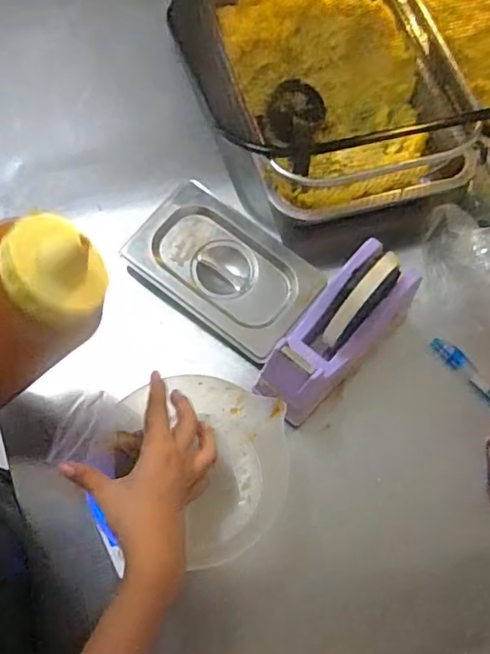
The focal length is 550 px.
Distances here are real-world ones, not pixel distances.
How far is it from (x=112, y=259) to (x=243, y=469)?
24.8 centimetres

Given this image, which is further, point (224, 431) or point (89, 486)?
point (224, 431)

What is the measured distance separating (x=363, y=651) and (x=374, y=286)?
0.298 metres

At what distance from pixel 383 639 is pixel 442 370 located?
0.252 m

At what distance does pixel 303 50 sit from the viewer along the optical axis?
61.8 cm

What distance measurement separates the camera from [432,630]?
43.1 centimetres

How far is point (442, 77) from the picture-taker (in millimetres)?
612

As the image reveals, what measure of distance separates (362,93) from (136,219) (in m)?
0.267

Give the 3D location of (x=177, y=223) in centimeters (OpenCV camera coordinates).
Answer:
(-6.7, -9.2, 55.7)

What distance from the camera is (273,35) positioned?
614mm

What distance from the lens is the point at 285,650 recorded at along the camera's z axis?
410mm

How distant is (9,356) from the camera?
349 mm

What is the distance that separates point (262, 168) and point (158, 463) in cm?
31.2

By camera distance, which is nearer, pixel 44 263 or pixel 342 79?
pixel 44 263

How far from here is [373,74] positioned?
24.48 inches

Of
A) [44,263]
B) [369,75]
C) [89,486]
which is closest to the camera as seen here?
[44,263]

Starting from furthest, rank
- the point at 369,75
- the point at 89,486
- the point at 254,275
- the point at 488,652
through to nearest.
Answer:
1. the point at 369,75
2. the point at 254,275
3. the point at 488,652
4. the point at 89,486

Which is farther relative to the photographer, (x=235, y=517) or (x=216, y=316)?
(x=216, y=316)

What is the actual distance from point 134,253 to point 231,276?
93 millimetres

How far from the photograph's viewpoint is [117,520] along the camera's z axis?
1.100 ft

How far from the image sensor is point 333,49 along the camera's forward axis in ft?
2.026

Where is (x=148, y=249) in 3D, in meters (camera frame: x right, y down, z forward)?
(-0.093, -0.065, 0.536)

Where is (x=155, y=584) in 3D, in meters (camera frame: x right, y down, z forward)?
(-0.055, 0.159, 0.310)
